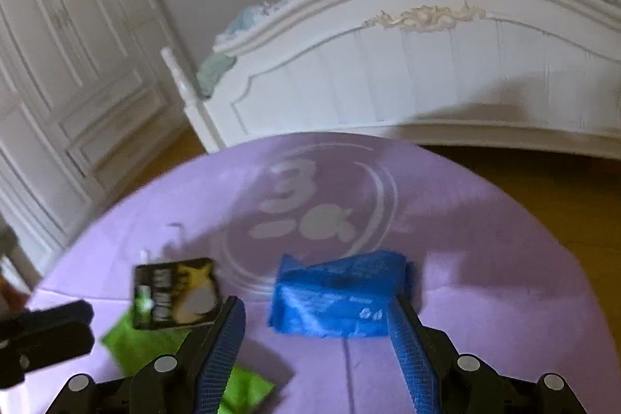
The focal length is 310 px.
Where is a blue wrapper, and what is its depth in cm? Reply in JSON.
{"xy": [339, 298], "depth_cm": 14.6}
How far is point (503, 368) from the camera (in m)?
0.111
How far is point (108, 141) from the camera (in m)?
1.792
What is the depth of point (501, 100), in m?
0.728
